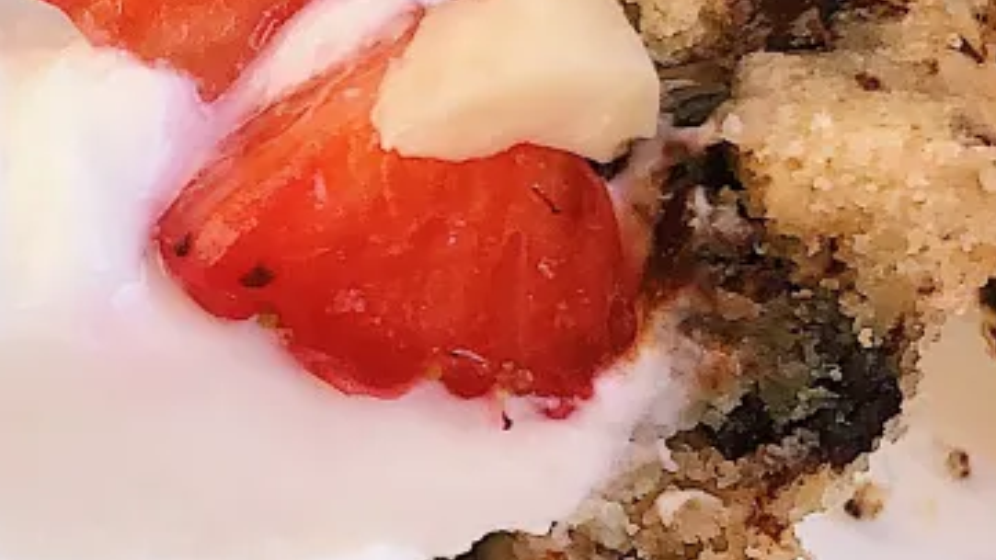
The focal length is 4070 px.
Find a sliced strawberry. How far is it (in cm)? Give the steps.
Pixel: (406, 252)
Endpoints: (180, 191), (633, 313)
Span in the image = sqrt((633 - 180)**2 + (313 - 191)**2) = 469 px
Actual span ~ 1.9 cm
Depth = focal length * actual span / span in the image = 4070 * 1.9 / 469 = 16.5 cm
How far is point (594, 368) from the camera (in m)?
0.168
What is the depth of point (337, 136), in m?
0.166
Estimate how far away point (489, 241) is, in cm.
16.4
